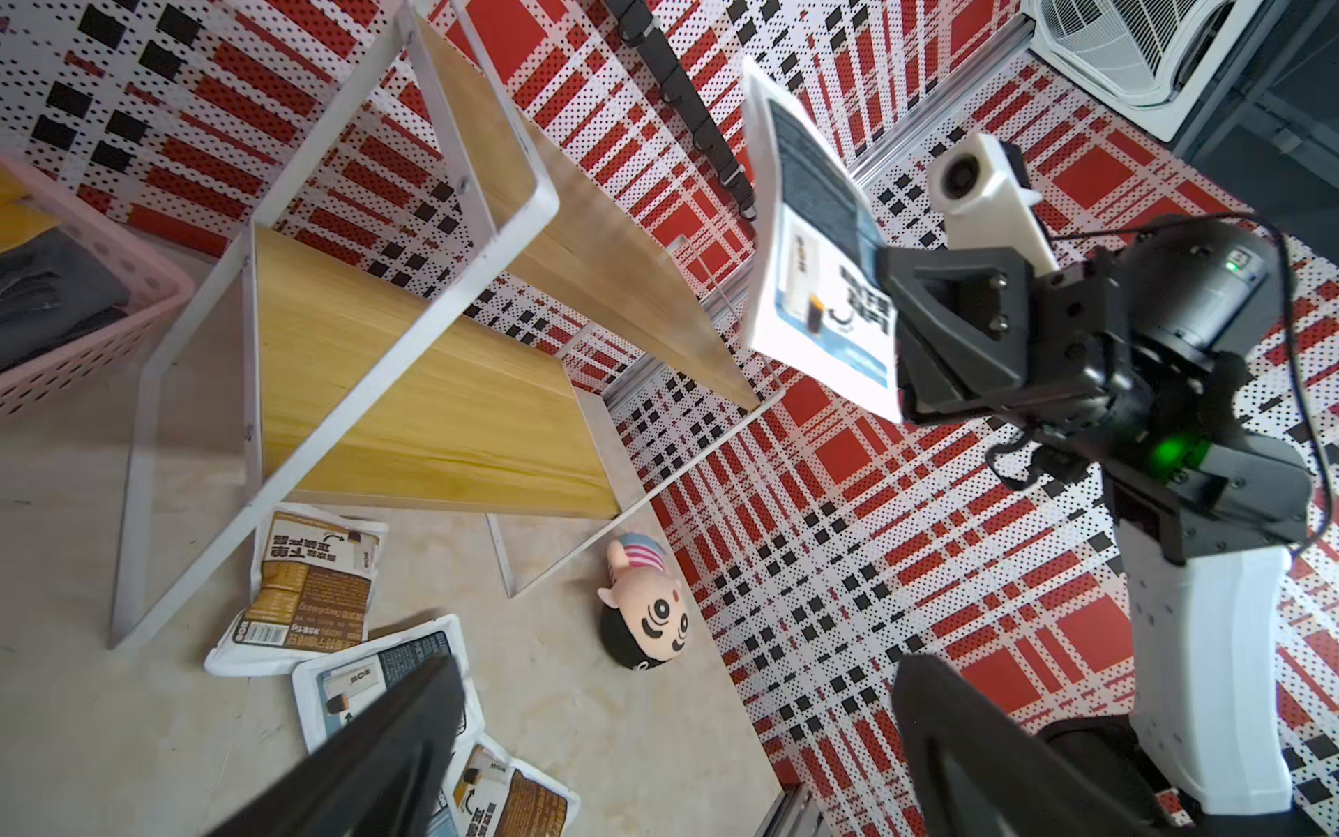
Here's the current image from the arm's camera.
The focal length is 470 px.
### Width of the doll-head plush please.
Best guess: 4.1 inches.

